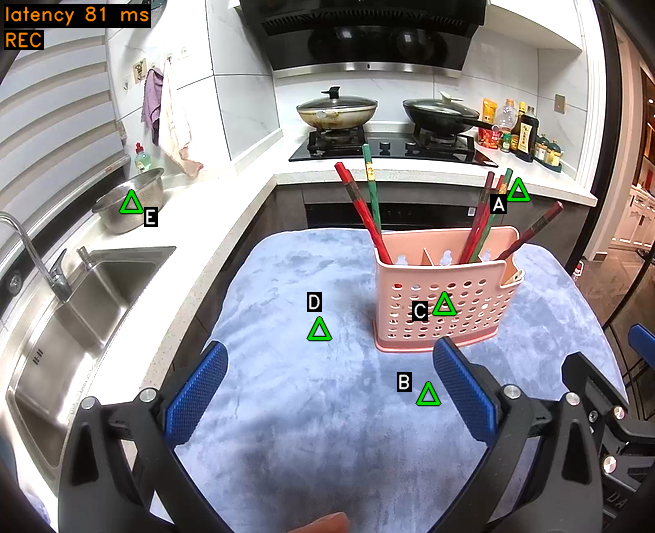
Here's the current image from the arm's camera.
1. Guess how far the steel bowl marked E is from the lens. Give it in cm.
About 52 centimetres.
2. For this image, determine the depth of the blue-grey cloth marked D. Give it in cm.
Depth: 36 centimetres.
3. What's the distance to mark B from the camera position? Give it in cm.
Close to 26 centimetres.
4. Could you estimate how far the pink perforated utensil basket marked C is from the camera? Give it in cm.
Maybe 25 centimetres.
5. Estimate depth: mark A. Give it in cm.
About 65 centimetres from the camera.
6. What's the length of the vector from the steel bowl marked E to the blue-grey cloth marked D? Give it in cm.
Straight line: 62 centimetres.
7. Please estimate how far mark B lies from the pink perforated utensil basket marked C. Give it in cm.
roughly 11 centimetres
